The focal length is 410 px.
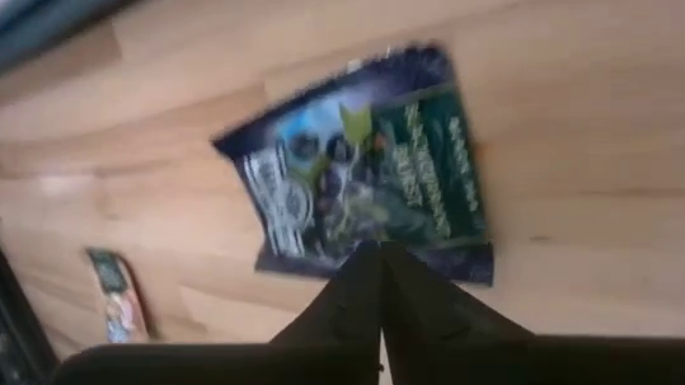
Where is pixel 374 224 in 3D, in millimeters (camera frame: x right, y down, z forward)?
(9, 9, 118)

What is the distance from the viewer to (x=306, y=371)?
35 millimetres

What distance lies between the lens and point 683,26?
7.4cm

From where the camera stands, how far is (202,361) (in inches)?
1.36

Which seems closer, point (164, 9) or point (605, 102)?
point (605, 102)

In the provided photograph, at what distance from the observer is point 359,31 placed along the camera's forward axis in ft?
0.361

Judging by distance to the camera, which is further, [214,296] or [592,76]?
[214,296]

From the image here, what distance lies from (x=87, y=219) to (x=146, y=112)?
0.126m

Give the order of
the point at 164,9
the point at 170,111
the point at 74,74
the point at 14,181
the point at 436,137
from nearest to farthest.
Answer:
1. the point at 436,137
2. the point at 164,9
3. the point at 170,111
4. the point at 74,74
5. the point at 14,181

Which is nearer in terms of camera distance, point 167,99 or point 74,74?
point 167,99

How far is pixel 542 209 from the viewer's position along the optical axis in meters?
0.101

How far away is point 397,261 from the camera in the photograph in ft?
0.298

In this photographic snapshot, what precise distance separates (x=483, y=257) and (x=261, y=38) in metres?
0.094

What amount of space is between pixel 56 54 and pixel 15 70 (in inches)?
2.32

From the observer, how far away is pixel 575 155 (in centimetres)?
9.2

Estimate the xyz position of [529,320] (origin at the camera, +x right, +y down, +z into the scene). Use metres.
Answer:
(0.052, 0.036, 0.114)

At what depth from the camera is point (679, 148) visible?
0.081 metres

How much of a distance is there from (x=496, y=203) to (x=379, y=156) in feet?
0.109

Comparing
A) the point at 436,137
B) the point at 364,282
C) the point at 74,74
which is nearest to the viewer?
the point at 364,282

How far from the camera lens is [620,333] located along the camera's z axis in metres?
0.101

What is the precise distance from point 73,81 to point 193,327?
0.477 feet

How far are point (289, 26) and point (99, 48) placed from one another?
0.112 m

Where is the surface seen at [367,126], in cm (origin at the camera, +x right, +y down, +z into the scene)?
(0.7, -1.8, 11.3)
